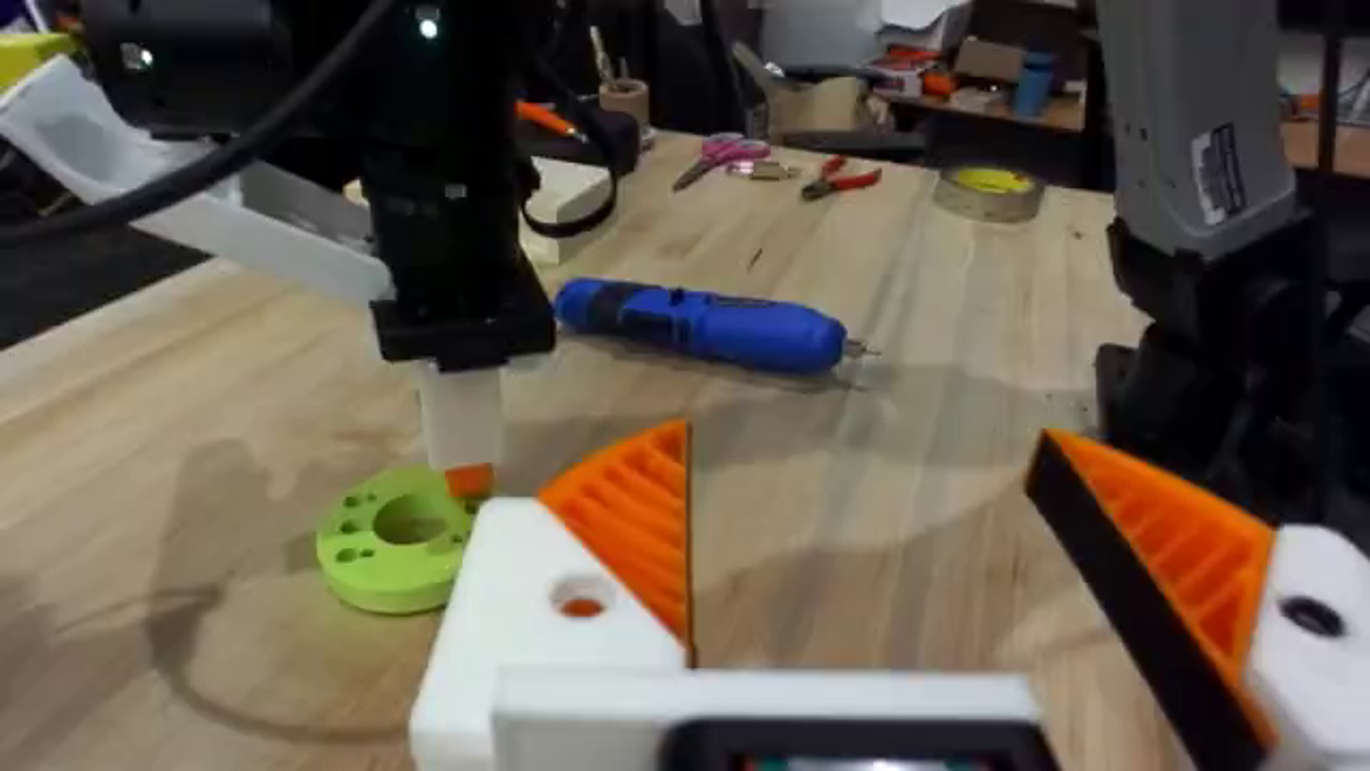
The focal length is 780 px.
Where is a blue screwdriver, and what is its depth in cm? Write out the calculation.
Position in the image: (703, 322)
Edges: (706, 361), (716, 293)
Apparent size = sqrt((716 - 706)^2 + (361 - 293)^2) = 69 px
True size: about 4.7 cm
Depth = focal length * true size / apparent size = 780 * 4.7 / 69 = 53.1 cm
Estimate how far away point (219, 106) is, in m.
0.241
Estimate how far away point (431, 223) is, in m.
0.277
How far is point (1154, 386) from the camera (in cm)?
43.7
